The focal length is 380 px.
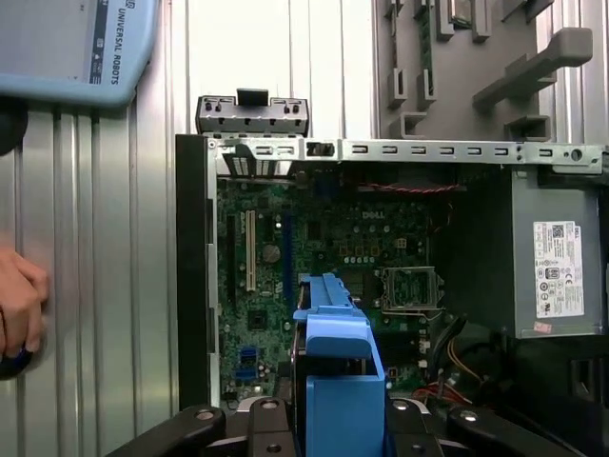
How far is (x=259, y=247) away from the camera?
1.347 ft

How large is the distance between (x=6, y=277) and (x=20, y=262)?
0.032 m

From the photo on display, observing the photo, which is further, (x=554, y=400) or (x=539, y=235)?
(x=554, y=400)

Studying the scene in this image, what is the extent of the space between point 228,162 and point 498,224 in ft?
0.790

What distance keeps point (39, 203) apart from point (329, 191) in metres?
0.317

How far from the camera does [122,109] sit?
0.416 m

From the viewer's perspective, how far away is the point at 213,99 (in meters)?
0.308

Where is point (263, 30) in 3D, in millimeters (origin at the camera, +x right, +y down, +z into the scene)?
(-48, -237, 437)

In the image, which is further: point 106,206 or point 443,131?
point 443,131

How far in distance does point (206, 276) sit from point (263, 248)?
15.6cm

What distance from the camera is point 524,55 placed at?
429 millimetres

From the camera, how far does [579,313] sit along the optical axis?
0.305m

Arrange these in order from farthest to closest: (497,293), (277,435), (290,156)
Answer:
(497,293)
(290,156)
(277,435)

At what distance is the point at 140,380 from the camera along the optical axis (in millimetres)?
415

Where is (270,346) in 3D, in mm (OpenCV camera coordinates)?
(-37, 124, 414)

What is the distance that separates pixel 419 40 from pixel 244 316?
38.4 cm

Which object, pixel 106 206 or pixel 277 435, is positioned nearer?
pixel 277 435

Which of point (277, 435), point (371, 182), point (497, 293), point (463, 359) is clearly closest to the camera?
point (277, 435)

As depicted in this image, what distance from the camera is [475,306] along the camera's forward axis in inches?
13.87

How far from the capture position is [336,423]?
10.4 cm

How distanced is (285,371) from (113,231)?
0.345 m

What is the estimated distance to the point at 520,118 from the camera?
0.440m

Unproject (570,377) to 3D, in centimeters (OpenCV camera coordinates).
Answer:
(22.3, 12.1, 31.2)
